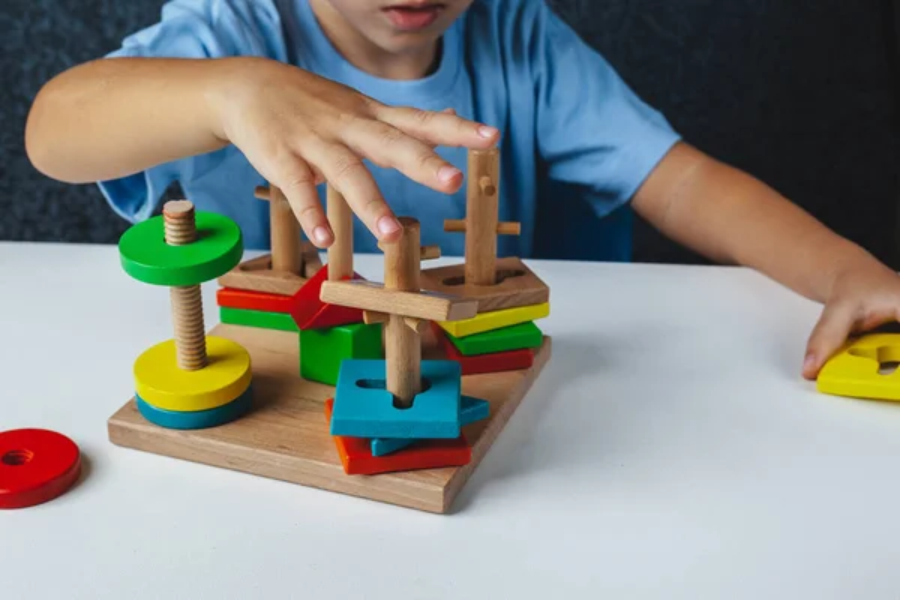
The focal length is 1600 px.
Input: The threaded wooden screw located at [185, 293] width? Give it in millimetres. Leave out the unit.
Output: 15
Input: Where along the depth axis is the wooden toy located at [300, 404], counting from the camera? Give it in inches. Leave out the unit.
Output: 31.7
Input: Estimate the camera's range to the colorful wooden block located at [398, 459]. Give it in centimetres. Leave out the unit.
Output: 74.5
